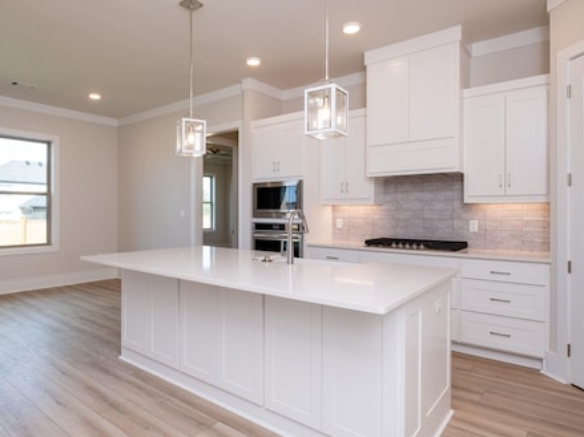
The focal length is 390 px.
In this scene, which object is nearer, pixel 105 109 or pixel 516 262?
pixel 516 262

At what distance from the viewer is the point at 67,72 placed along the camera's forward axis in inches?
171

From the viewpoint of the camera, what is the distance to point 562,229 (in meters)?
3.06

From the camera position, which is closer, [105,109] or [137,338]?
[137,338]

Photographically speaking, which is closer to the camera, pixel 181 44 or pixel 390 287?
pixel 390 287

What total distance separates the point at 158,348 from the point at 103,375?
0.48 m

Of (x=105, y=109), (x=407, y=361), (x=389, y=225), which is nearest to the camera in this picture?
(x=407, y=361)

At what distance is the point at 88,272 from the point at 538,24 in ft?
22.2

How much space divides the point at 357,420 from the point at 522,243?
2.65 meters

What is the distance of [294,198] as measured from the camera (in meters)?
4.46

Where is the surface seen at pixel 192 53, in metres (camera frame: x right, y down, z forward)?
(-1.03, -1.67, 3.84)

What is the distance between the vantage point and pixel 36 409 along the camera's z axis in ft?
7.38

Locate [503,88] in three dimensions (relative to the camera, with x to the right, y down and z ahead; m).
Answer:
(1.77, -1.11, 3.50)

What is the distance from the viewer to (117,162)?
672cm

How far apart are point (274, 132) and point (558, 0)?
273 cm

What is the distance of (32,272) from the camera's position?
560 cm

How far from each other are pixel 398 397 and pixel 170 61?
390 cm

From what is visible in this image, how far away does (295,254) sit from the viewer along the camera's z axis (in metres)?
4.49

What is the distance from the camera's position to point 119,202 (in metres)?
6.73

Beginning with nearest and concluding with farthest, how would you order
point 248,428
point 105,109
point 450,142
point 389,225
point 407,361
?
point 407,361 → point 248,428 → point 450,142 → point 389,225 → point 105,109

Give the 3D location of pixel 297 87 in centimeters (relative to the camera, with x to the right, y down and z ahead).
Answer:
(4, -174, 517)

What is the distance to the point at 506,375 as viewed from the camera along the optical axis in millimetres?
3119

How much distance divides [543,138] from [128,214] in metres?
5.87
